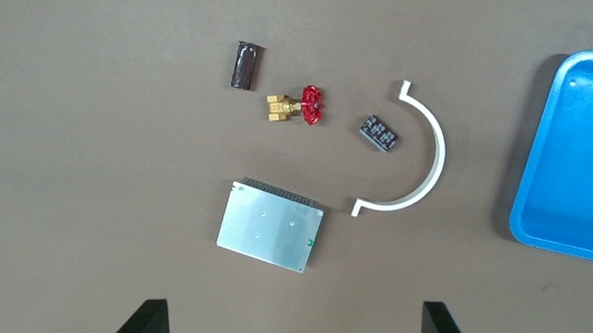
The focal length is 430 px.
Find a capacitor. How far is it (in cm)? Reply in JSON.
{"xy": [247, 67], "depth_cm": 57.3}
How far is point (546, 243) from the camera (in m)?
0.581
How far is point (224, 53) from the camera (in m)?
0.593
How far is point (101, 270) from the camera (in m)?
0.669
